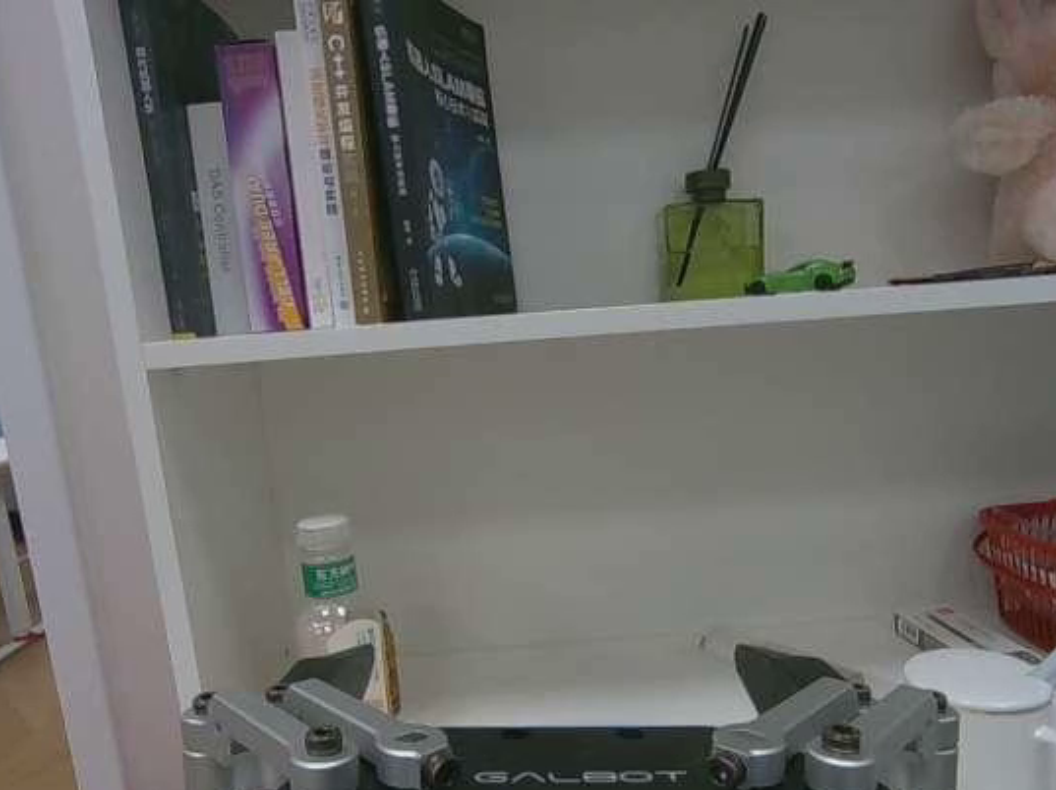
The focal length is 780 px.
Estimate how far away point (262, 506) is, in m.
0.747
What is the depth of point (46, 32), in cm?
62.3
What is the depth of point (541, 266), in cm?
73.8
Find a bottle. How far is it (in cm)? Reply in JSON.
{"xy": [712, 234], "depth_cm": 70.2}
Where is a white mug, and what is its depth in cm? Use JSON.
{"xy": [1009, 745], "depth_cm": 45.8}
